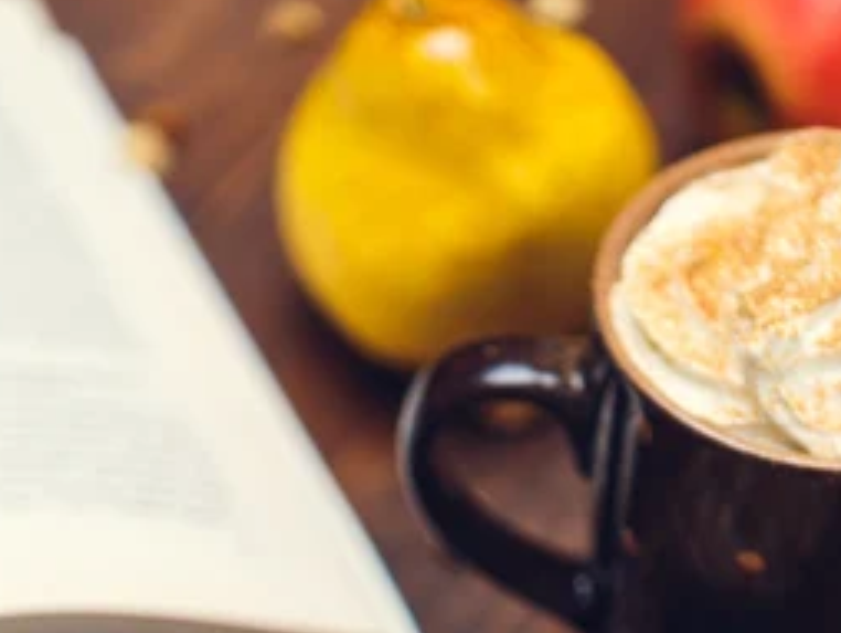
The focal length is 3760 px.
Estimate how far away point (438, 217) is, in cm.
76.0
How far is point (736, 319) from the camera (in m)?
0.65
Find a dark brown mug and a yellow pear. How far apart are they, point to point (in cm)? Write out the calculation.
Dark brown mug: pixel (759, 541), depth ≈ 66.4 cm
Yellow pear: pixel (455, 167), depth ≈ 75.5 cm
Gap across the image ≈ 9.8 cm
Depth gap = 75.5 - 66.4 = 9.1 cm
Straight-line distance = sqrt(gap across the image^2 + depth gap^2) = sqrt(9.8^2 + 9.1^2) = 13.4 cm
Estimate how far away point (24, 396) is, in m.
0.74
